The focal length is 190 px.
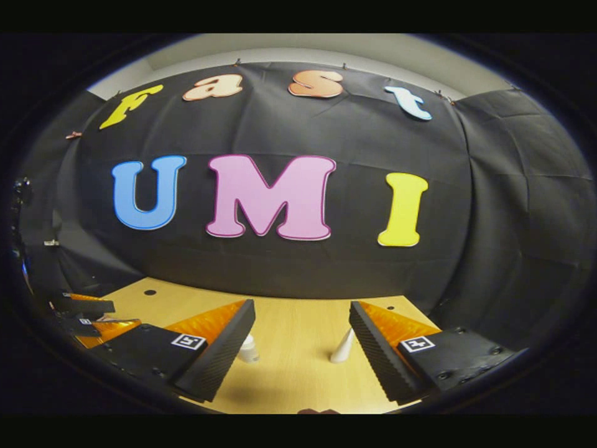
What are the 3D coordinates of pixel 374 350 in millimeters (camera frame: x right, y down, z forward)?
(42, 78, 73)

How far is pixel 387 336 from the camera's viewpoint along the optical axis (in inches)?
3.06

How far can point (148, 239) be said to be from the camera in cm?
54.0

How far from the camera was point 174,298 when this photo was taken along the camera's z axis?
20.42 inches

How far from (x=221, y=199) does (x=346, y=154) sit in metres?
0.406

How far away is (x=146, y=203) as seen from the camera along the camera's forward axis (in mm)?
494

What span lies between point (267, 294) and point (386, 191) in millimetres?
563

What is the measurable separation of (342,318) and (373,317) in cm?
50.3

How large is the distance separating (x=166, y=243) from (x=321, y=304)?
2.021 feet

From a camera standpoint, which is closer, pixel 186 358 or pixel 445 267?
pixel 186 358

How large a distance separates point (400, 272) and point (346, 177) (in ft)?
1.444

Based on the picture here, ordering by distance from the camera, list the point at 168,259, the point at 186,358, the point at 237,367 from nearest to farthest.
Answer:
1. the point at 186,358
2. the point at 237,367
3. the point at 168,259

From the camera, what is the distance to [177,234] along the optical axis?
54.3cm

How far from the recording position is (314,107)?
493mm

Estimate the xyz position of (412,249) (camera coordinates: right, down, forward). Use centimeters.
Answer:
(41.6, 9.5, 58.6)

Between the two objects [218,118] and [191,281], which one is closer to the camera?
[218,118]

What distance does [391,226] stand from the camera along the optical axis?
0.566m

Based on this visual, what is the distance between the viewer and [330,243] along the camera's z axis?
57.4cm

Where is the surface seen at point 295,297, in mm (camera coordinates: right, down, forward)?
(-13, 295, 624)

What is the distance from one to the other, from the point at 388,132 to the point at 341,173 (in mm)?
265

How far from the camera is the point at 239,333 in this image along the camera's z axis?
0.097 meters

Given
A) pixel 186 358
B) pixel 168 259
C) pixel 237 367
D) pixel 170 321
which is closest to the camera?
pixel 186 358
